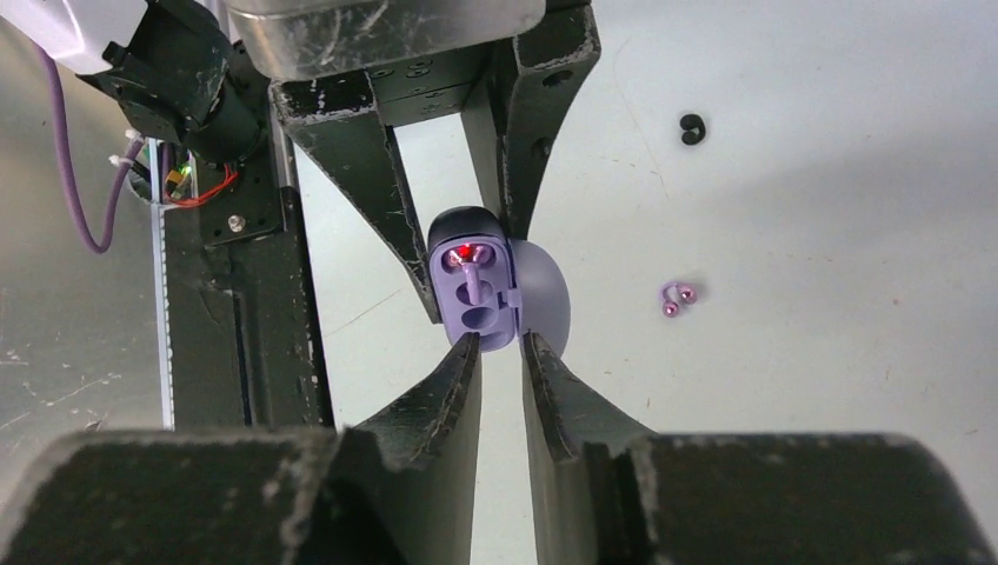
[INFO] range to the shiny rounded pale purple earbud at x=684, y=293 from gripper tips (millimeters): 290
